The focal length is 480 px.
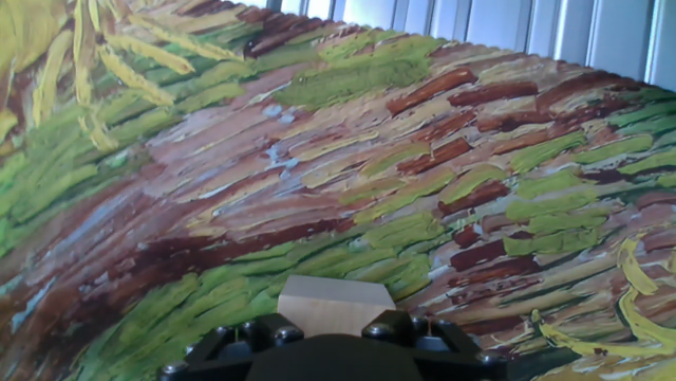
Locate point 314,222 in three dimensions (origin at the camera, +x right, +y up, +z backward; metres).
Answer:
(-0.017, -0.023, -0.301)

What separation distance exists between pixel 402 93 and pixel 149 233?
0.599 ft

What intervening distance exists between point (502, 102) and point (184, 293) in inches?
9.21

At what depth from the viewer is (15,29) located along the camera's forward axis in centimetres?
30.3

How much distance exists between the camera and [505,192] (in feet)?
0.992

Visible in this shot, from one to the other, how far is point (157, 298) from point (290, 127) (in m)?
0.135

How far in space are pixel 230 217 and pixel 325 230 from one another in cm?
6.0

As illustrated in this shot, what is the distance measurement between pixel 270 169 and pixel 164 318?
0.371ft

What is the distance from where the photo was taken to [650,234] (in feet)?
0.991

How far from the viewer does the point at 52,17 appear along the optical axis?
30.4cm

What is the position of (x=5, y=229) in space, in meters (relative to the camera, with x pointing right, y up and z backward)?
(-0.210, -0.027, -0.300)

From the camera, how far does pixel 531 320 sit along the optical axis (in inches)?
11.79

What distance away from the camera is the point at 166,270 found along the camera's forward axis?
0.982 feet

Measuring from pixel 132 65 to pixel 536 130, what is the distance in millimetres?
259

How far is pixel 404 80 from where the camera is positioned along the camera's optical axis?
305 millimetres

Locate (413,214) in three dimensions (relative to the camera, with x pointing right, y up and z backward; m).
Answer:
(0.046, -0.018, -0.301)

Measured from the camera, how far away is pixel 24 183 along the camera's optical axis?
30.1 cm

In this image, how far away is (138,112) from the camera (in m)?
0.303
